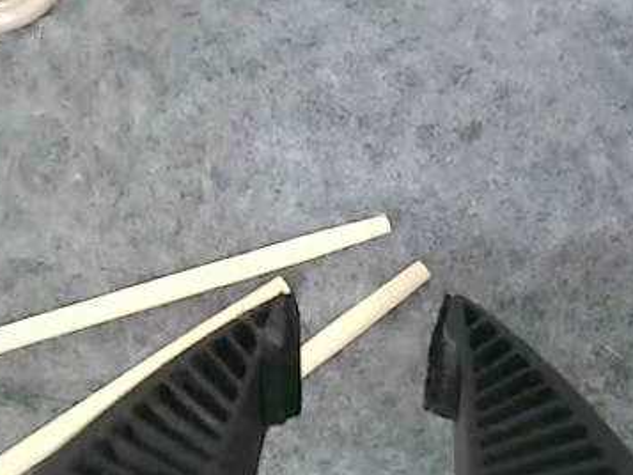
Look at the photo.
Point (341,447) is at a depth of 162mm.
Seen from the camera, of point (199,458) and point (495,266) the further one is point (495,266).
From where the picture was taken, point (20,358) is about 180mm away.
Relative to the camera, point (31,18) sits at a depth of 204mm.
